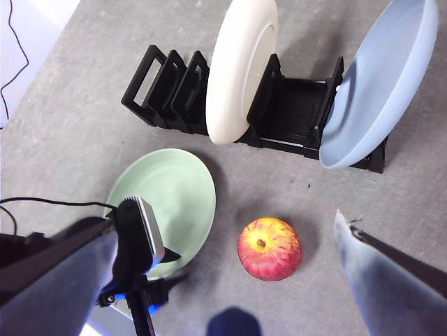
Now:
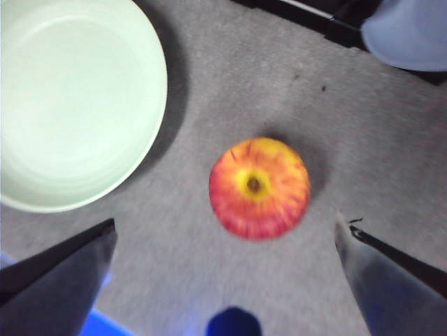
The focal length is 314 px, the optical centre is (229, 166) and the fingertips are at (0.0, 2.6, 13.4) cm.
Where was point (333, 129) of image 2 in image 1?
[318, 209]
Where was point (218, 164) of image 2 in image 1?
[240, 234]
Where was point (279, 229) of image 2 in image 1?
[276, 267]
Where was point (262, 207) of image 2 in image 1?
[265, 255]
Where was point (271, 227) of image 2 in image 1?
[271, 266]
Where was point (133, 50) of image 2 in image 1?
[197, 180]
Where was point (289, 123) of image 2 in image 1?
[290, 209]
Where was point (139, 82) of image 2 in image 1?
[201, 197]
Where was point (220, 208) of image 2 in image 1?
[242, 259]
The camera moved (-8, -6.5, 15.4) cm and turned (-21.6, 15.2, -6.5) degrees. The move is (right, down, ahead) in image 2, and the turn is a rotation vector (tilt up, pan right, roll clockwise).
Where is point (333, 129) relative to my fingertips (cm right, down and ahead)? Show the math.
In image 1: (318, 209)
Lens distortion: small
With the camera's turn undone = (318, 209) rotated by (21.6, -15.2, 6.5) degrees = (234, 94)
Disparity in x = 234 - 333 = -99 px
Pixels from centre = 234 - 229 = 5 px
Depth = (focal length * move right - pixels from centre * move ahead) / disparity = (314 * (-8) - 5 * 15.4) / (-99) = (-2512 - 77) / (-99) = -2589 / (-99) = 26.2 cm
Right of the camera = (x - centre x) * depth / focal length = (333 - 229) * 26.2 / 314 = 8.7 cm
Down from the camera = (y - centre y) * depth / focal length = (129 - 166) * 26.2 / 314 = -3.1 cm
Offset = (right, down, depth) - fingertips = (8.7, -3.1, 26.2) - (0.0, 2.6, 13.4) = (8.7, -5.7, 12.8) cm
Would closing now pinch that exact spot? no
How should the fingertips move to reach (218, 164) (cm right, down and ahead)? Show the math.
In image 1: (240, 234)
Lens distortion: small
With the camera's turn undone = (240, 234) rotated by (21.6, -15.2, 6.5) degrees = (154, 110)
Disparity in x = 154 - 218 = -64 px
Pixels from centre = 154 - 229 = -75 px
Depth = (focal length * move right - pixels from centre * move ahead) / disparity = (314 * (-8) - (-75) * 15.4) / (-64) = (-2512 - (-1155)) / (-64) = -1357 / (-64) = 21.2 cm
Right of the camera = (x - centre x) * depth / focal length = (218 - 229) * 21.2 / 314 = -0.7 cm
Down from the camera = (y - centre y) * depth / focal length = (164 - 166) * 21.2 / 314 = -0.1 cm
Offset = (right, down, depth) - fingertips = (-0.7, -0.1, 21.2) - (0.0, 2.6, 13.4) = (-0.7, -2.7, 7.8) cm
Would closing now pinch that exact spot? no
